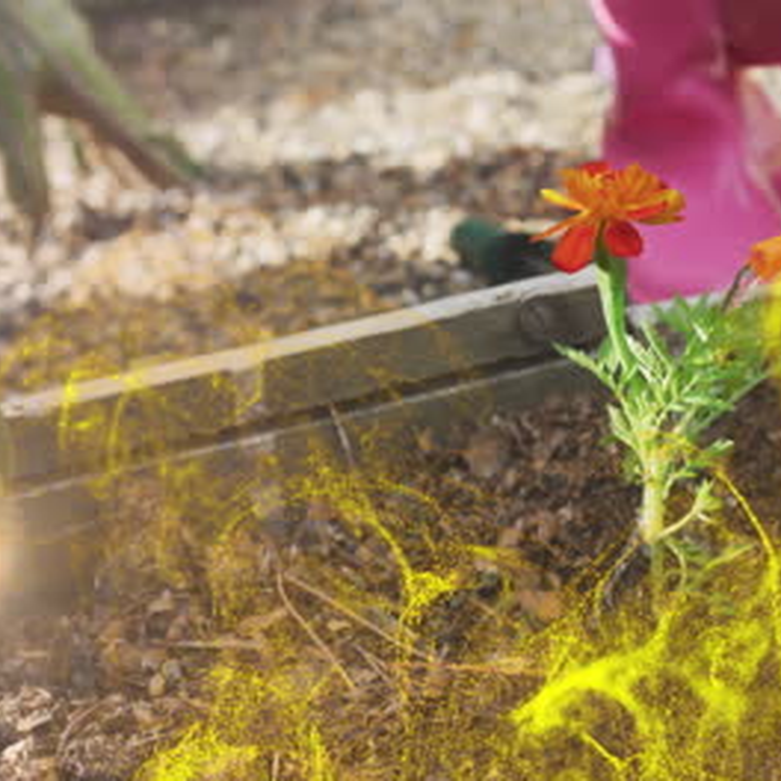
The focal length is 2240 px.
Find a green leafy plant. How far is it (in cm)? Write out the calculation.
Location: (658, 359)
Edges: (604, 164), (708, 560)
Size in the image = √((708 - 604)² + (560 - 164)²) = 409 px
Physical size ≈ 15.8 cm
Depth = focal length × physical size / size in the image = 2240 × 15.8 / 409 = 86.5 cm
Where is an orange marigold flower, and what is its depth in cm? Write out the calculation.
Location: (607, 211)
Edges: (533, 238), (675, 190)
Size in the image = √((675 - 533)² + (238 - 190)²) = 150 px
Physical size ≈ 5.5 cm
Depth = focal length × physical size / size in the image = 2240 × 5.5 / 150 = 82.1 cm
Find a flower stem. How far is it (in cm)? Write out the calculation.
Location: (613, 303)
Edges: (599, 241), (622, 368)
Size in the image = √((622 - 599)² + (368 - 241)²) = 129 px
Physical size ≈ 4.9 cm
Depth = focal length × physical size / size in the image = 2240 × 4.9 / 129 = 85.1 cm
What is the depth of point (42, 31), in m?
1.209
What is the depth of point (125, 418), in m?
0.976
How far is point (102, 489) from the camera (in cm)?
98.1
